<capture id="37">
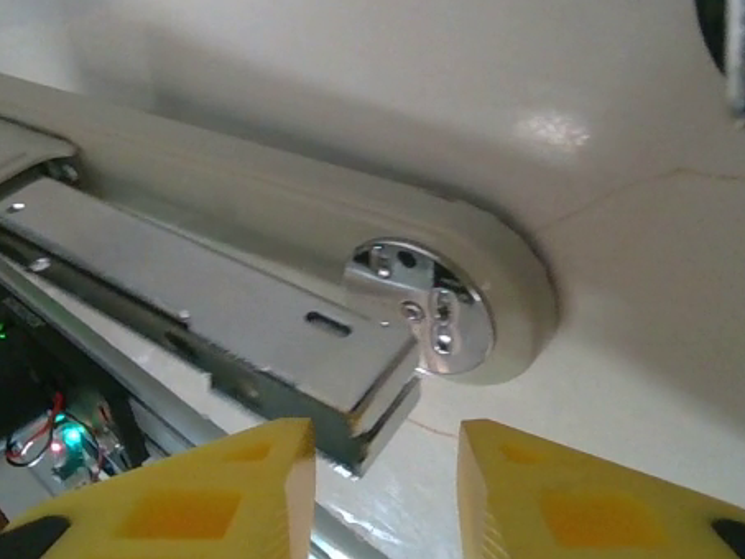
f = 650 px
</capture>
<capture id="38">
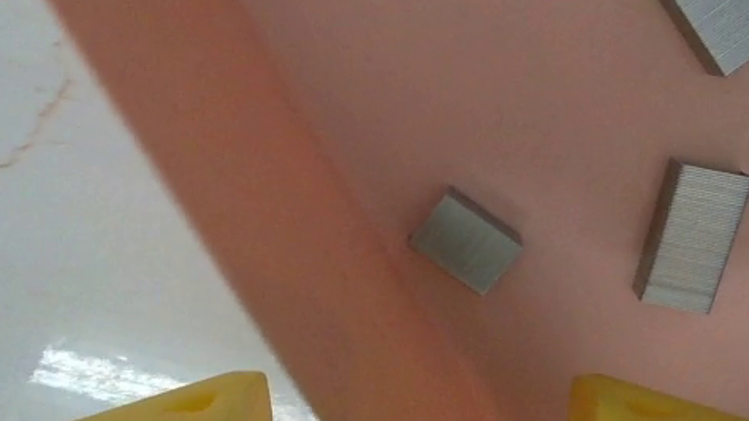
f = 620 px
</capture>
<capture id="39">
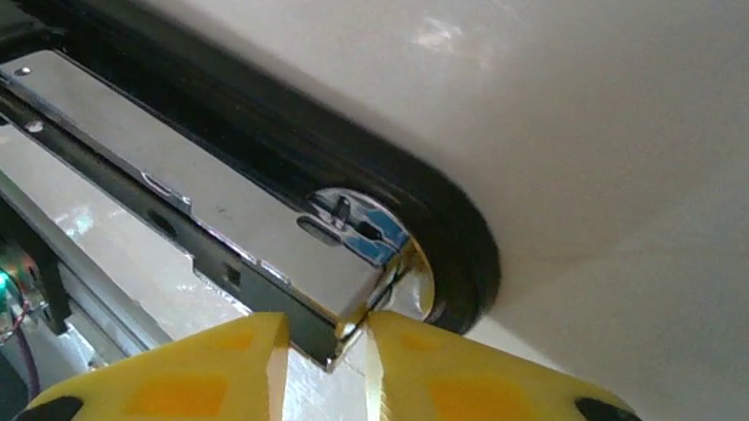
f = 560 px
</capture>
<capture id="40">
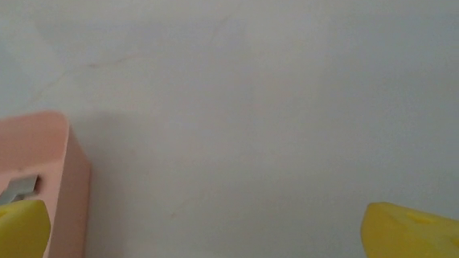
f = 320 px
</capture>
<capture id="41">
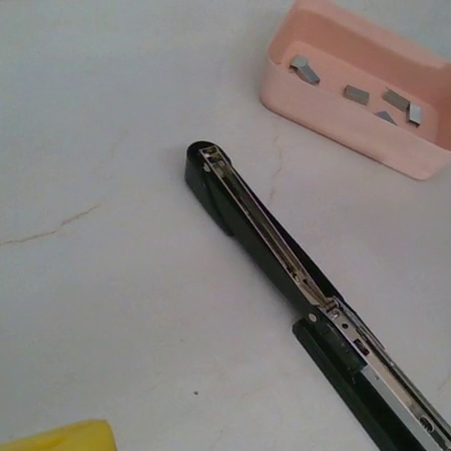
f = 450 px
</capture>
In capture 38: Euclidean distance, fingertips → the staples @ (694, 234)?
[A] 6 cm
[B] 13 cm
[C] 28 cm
[A]
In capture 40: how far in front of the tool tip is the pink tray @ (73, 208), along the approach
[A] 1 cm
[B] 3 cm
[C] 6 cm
[C]
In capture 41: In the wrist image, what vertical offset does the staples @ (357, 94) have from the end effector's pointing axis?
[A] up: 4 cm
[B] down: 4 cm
[A]
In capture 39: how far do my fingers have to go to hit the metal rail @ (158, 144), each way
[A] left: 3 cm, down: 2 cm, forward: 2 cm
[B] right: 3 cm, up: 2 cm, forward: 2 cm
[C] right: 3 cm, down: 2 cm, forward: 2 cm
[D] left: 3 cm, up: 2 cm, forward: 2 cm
[D]
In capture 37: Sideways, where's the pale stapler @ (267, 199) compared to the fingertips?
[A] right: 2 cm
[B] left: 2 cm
[B]
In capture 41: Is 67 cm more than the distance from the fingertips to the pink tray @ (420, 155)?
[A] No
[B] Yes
[B]
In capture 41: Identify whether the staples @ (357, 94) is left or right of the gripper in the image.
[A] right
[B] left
[A]
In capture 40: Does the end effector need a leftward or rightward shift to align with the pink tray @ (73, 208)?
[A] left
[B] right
[A]
